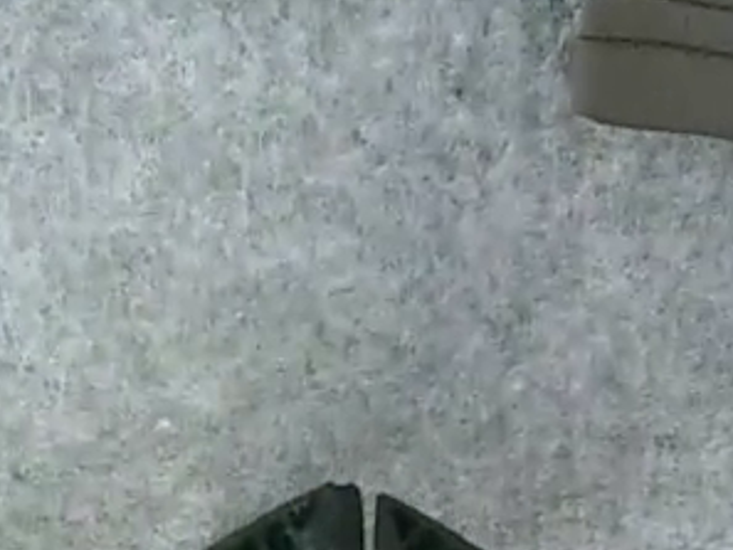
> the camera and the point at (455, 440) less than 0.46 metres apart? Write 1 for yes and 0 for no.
1
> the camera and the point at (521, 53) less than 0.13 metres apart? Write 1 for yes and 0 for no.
0
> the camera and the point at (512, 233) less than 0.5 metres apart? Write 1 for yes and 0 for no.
1
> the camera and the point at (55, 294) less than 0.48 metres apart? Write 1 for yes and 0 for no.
1
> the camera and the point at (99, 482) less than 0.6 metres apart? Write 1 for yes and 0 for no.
1
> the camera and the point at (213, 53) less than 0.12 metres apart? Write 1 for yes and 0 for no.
0
